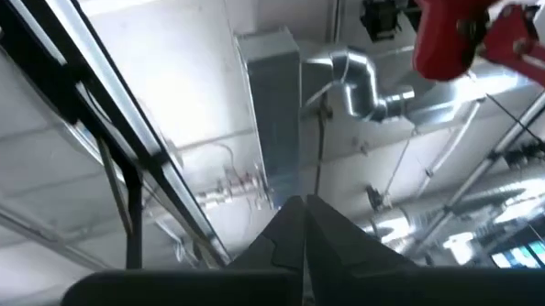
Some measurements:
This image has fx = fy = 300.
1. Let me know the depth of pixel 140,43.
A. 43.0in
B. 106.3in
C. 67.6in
A
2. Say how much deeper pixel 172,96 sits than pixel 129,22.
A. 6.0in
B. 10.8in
B
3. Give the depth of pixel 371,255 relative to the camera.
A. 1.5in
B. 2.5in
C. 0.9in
B
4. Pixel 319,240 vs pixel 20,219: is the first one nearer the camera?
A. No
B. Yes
B
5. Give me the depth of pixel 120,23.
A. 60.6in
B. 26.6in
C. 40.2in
C
